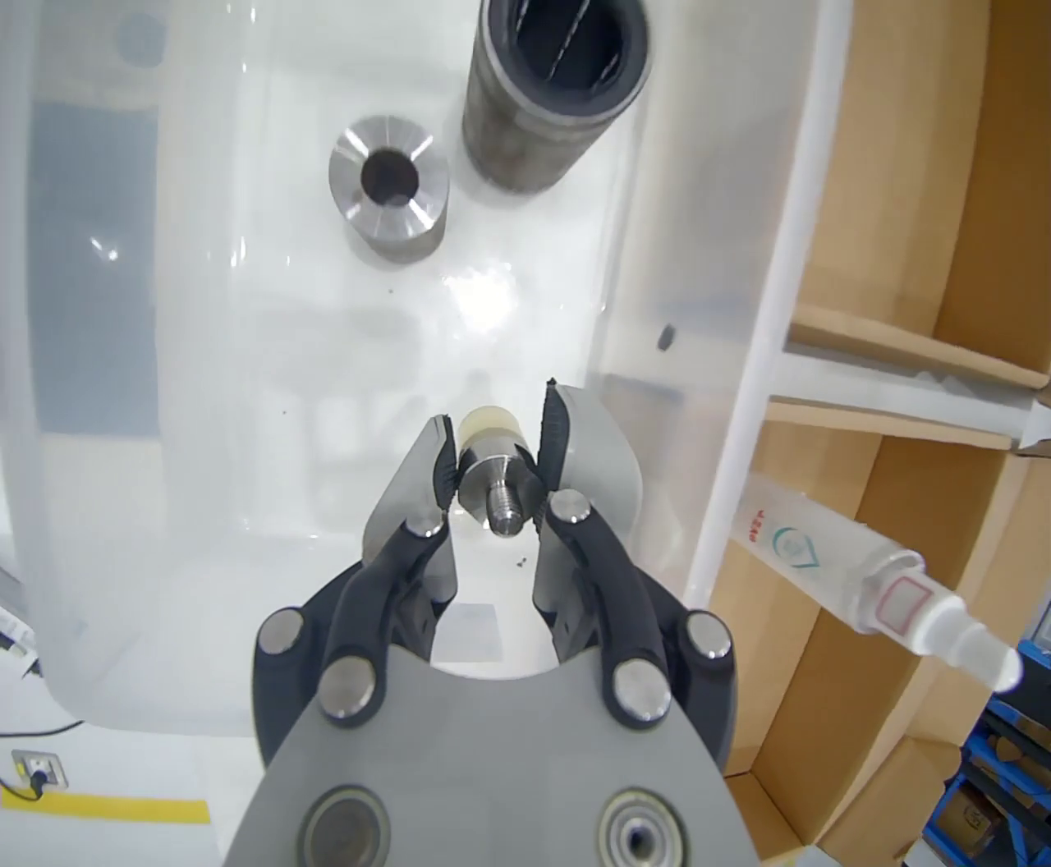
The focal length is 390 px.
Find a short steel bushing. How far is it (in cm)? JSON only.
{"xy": [390, 196], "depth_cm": 12.9}
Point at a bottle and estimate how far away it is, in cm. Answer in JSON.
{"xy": [863, 575], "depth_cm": 14.5}
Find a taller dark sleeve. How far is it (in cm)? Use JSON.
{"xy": [549, 91], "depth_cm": 10.8}
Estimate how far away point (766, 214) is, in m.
0.107
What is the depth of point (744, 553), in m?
0.246
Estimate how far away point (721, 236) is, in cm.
12.5
